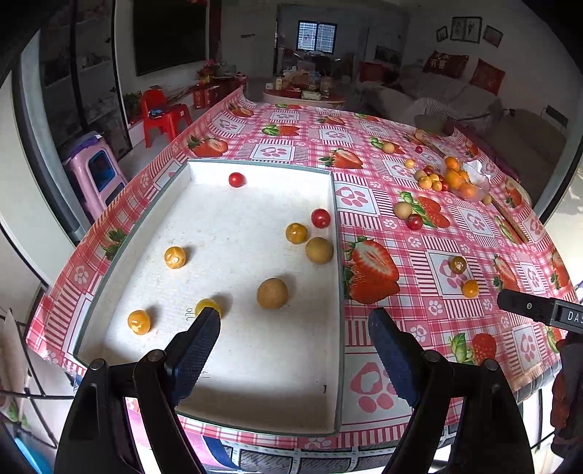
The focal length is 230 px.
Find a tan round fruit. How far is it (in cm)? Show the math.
Position in the image: (272, 292)
Edge pixels: (257, 293), (288, 293)
Apparent size = 288 − 257 = 31 px
True size ≈ 2.5 cm
Distance = focal length × true size / apparent size = 230 × 2.5 / 31 = 18.5 cm
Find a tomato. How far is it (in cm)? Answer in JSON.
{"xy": [320, 218], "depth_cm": 24.7}
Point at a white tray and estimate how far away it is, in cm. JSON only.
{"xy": [274, 369], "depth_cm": 15.5}
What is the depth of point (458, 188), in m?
0.337
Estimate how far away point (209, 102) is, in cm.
241.3
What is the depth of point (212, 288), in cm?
19.4
